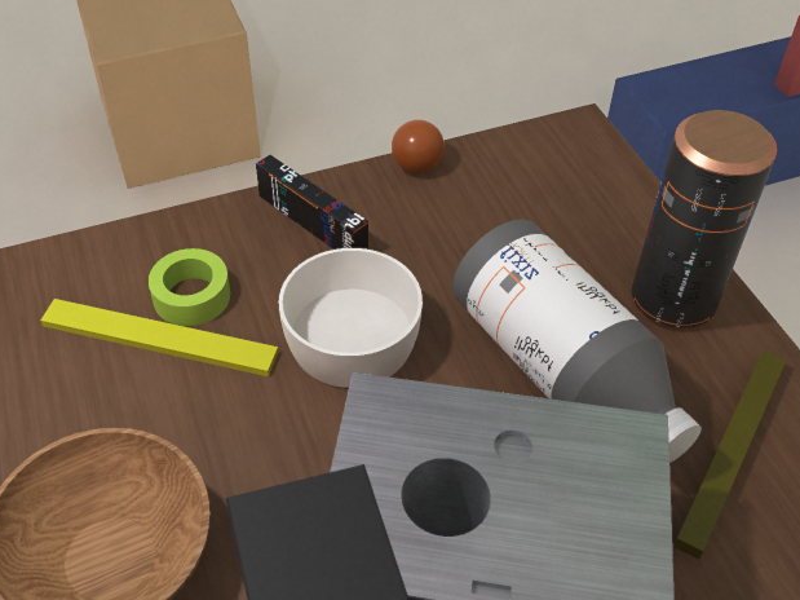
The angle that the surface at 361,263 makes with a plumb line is 3°.
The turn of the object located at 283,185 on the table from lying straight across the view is 43°.
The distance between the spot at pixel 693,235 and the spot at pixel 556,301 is 8.7 cm.
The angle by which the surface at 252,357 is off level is 0°.
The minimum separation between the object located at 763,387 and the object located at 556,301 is 1.8 cm.
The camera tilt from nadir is 41°.
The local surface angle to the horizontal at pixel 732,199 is 90°.
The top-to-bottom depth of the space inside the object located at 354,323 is 3.2 cm.
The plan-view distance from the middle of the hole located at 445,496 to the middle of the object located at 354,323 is 16.4 cm.
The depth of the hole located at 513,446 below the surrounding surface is 0.4 cm.
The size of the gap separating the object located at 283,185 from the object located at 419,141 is 6.9 cm.
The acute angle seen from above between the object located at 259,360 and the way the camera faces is 77°.
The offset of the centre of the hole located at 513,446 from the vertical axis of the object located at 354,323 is 15.2 cm.
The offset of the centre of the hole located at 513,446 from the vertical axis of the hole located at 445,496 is 4.3 cm.
